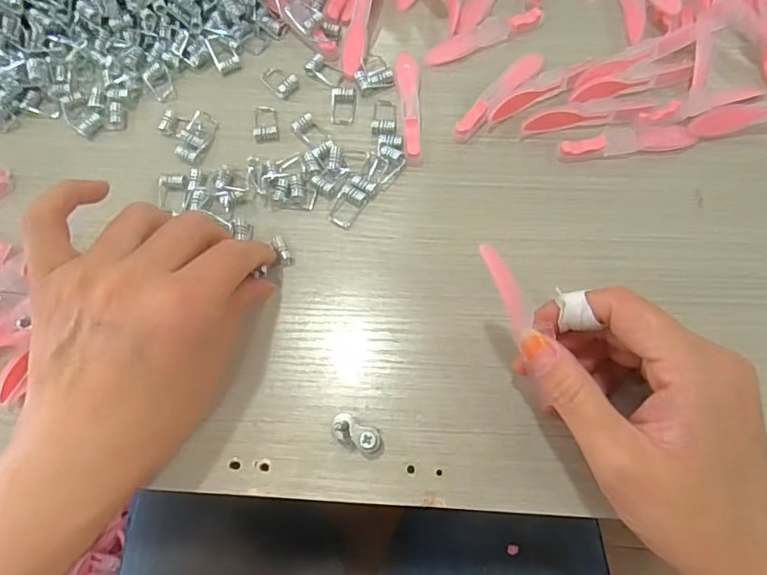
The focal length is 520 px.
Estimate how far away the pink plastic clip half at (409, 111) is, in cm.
30.7
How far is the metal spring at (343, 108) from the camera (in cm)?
31.1
